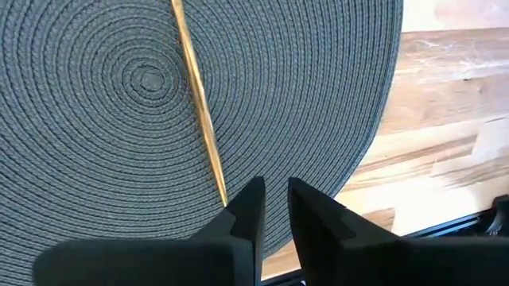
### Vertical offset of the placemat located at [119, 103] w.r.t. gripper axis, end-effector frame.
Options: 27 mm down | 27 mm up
27 mm up

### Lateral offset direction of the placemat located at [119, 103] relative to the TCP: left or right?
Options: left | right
left

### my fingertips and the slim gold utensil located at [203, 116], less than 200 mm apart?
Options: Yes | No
Yes

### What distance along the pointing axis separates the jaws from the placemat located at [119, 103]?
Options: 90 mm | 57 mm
57 mm

